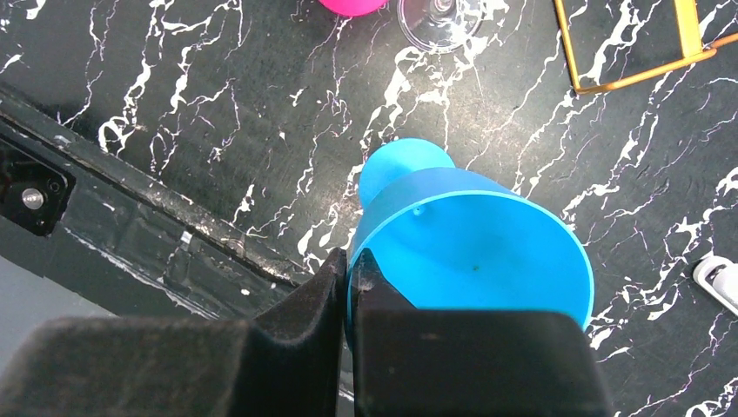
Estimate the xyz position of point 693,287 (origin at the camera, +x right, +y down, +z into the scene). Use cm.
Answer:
(28.8, 6.7, 33.2)

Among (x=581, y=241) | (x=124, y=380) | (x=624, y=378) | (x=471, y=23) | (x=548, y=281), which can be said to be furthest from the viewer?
(x=624, y=378)

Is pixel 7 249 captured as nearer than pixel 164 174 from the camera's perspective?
No

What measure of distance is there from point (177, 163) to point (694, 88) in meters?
0.439

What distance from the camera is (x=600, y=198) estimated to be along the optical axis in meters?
0.321

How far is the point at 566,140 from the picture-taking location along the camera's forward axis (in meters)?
0.313

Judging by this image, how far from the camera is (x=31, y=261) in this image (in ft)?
1.213

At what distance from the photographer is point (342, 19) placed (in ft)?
0.999

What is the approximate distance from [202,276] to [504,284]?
0.301m

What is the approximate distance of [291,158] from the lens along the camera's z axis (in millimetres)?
331

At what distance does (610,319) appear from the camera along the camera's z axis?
34.3cm

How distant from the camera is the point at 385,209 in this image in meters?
0.130

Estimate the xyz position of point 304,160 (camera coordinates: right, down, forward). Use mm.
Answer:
(-57, -46, 331)

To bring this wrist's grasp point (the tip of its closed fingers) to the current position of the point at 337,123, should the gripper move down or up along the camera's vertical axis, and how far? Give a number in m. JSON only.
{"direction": "up", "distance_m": 0.093}

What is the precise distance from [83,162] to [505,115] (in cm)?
38.3

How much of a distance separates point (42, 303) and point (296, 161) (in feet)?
1.005

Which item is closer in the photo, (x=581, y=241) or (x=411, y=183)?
(x=411, y=183)

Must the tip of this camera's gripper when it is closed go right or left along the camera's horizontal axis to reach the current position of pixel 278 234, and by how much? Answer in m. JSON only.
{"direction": "left", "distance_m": 0.076}

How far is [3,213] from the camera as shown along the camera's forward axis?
35.6 cm

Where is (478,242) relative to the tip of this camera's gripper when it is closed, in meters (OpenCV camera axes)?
(0.058, -0.003, 0.026)

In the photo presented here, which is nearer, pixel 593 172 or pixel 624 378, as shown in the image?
pixel 593 172

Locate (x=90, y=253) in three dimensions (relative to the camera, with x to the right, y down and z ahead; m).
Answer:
(-0.272, 0.040, 0.363)

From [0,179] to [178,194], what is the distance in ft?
0.550

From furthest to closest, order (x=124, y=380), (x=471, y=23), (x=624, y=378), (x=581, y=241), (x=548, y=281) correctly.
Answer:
(x=624, y=378) > (x=581, y=241) > (x=471, y=23) > (x=548, y=281) > (x=124, y=380)

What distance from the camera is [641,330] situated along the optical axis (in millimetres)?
343

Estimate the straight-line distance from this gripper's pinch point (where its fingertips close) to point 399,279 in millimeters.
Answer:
34

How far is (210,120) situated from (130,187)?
0.106 metres
